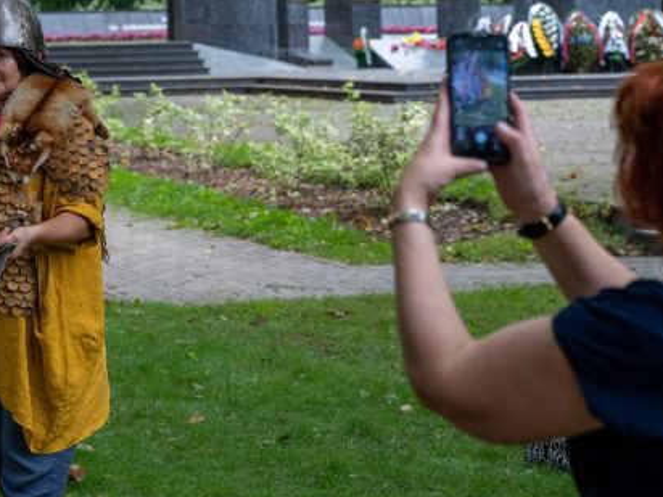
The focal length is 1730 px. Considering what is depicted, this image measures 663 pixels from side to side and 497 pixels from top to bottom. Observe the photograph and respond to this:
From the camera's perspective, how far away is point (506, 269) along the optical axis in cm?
1296

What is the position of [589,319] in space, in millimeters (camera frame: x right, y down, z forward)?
(353, 97, 2401)

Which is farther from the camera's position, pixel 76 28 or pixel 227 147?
pixel 76 28

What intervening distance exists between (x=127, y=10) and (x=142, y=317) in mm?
39624

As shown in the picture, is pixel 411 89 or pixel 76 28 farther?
pixel 76 28

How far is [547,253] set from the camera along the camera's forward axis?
2.88 meters

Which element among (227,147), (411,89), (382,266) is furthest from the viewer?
(411,89)

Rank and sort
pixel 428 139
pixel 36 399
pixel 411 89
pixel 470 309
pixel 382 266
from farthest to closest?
1. pixel 411 89
2. pixel 382 266
3. pixel 470 309
4. pixel 36 399
5. pixel 428 139

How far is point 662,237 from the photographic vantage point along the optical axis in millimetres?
2500

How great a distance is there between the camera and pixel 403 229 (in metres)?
2.57

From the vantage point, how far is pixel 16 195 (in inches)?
205

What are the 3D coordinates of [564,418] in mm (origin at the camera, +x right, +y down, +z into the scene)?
(319, 234, 2413)

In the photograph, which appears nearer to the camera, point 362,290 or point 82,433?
point 82,433

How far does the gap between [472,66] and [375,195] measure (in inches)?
518

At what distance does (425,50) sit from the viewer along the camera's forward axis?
4145 centimetres

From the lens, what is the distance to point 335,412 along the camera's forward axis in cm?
814

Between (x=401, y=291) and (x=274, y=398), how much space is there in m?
5.97

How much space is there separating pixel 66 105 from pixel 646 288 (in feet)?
10.1

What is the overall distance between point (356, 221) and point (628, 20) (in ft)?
67.1

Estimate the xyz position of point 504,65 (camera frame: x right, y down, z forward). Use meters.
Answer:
(0.28, -0.29, 2.78)

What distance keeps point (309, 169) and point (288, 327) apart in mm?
6217

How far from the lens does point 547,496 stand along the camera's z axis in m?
6.79

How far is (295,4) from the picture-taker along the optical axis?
4033cm
